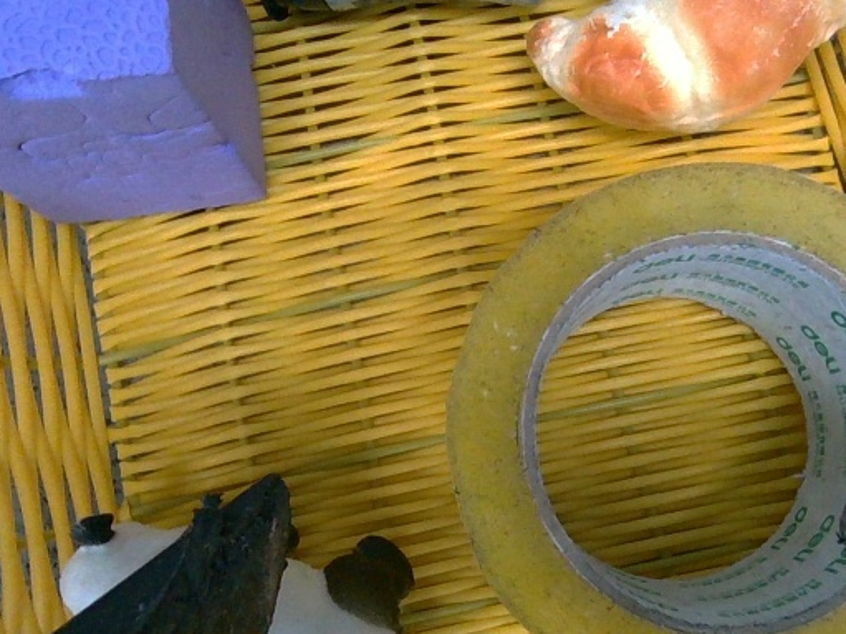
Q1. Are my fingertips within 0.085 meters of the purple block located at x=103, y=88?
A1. No

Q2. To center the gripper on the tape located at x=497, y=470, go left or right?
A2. Left

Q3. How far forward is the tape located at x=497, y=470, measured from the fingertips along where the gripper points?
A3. Approximately 2.5 centimeters

